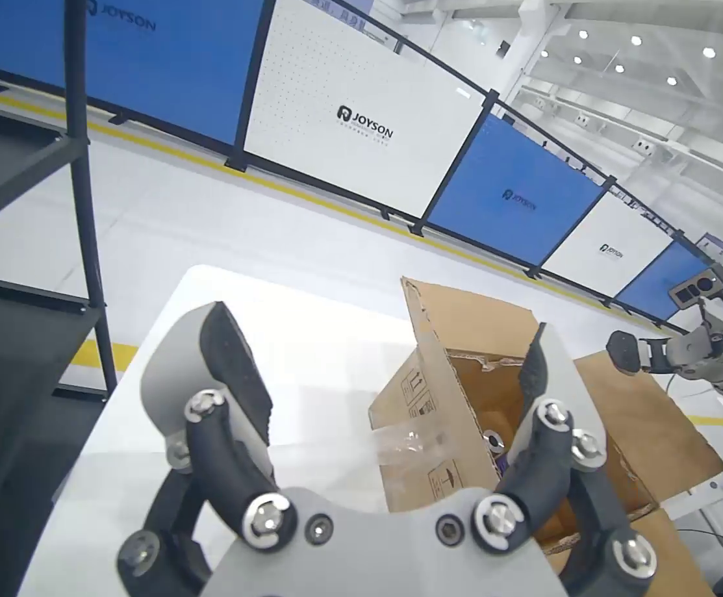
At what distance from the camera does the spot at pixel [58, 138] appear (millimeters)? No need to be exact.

429

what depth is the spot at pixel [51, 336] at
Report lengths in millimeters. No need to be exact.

577

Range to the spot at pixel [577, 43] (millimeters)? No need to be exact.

4647

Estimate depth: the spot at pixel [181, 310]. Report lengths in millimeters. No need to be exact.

486

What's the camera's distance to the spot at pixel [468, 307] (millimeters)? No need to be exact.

491

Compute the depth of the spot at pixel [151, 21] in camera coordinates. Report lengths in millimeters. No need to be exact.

1709

